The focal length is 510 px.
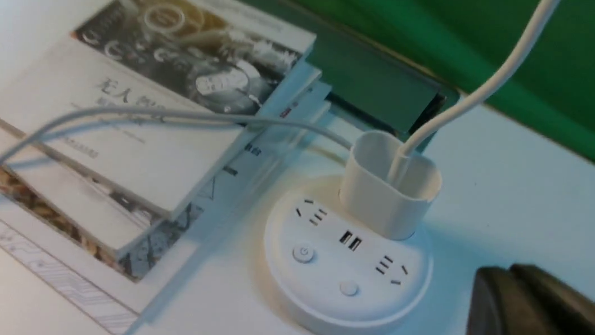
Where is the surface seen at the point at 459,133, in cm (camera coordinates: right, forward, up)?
(16.3, 50.8, 3.4)

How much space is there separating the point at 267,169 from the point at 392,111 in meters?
0.149

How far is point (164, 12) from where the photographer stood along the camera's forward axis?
1.619 feet

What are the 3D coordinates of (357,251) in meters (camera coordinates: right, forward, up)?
(0.045, 0.382, -0.063)

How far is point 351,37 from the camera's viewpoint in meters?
0.571

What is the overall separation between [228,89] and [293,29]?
10.0 centimetres

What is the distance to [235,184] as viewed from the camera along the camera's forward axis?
435mm

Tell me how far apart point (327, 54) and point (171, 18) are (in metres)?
0.164

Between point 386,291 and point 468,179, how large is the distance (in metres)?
0.165

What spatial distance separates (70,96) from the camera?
0.423 meters

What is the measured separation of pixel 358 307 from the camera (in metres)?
0.357

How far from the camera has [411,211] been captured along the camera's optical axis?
1.184 ft

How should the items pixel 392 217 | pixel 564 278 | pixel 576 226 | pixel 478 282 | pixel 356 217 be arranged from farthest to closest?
pixel 576 226 > pixel 564 278 > pixel 356 217 > pixel 392 217 > pixel 478 282

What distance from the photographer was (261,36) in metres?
0.487

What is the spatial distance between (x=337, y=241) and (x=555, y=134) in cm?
27.8

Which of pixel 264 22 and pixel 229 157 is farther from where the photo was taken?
pixel 264 22

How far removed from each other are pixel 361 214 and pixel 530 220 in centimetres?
17.5

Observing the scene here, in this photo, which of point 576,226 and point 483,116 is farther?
point 483,116

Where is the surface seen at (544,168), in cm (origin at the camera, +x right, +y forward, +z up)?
(24.1, 49.5, -0.1)

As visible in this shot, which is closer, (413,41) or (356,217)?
(356,217)

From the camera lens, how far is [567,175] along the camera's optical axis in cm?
49.3

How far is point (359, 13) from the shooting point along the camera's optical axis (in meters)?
0.559

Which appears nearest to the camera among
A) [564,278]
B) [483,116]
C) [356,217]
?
[356,217]
